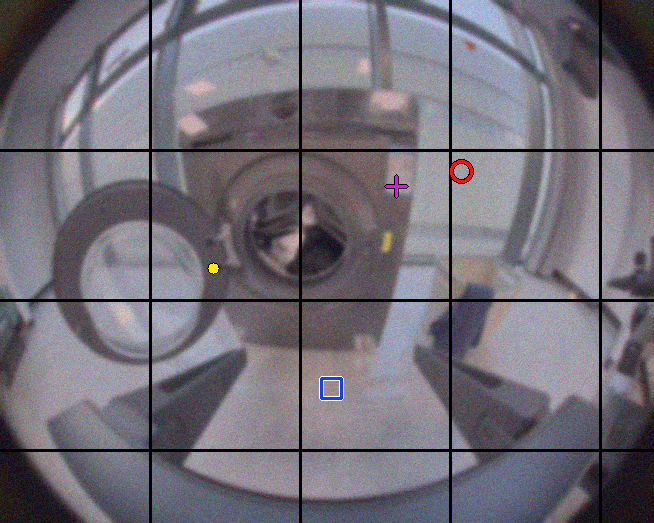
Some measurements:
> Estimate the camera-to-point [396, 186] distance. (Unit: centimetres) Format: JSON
{"estimate_cm": 37.3}
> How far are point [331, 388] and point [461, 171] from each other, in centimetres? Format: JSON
{"estimate_cm": 156.9}
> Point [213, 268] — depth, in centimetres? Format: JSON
{"estimate_cm": 41.6}
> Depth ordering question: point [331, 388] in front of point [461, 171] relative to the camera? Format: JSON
{"estimate": true}
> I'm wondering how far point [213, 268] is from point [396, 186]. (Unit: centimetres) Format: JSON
{"estimate_cm": 50.1}
